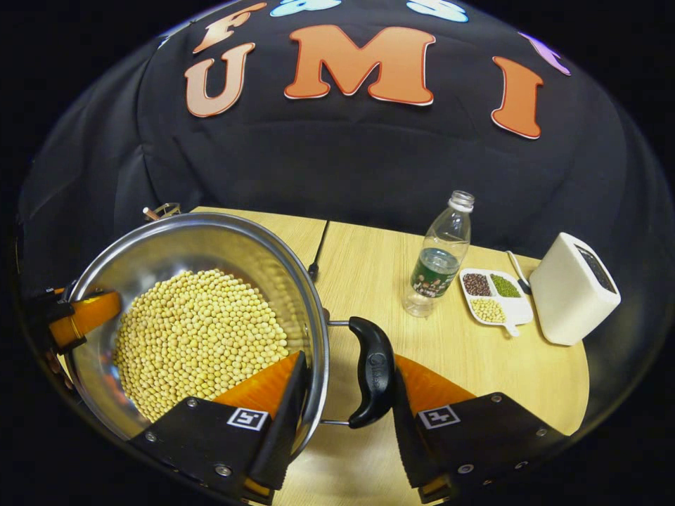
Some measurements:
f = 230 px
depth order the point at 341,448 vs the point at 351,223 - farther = The point at 351,223.
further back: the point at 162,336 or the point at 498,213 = The point at 498,213.
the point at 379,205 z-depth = 62.9 cm.
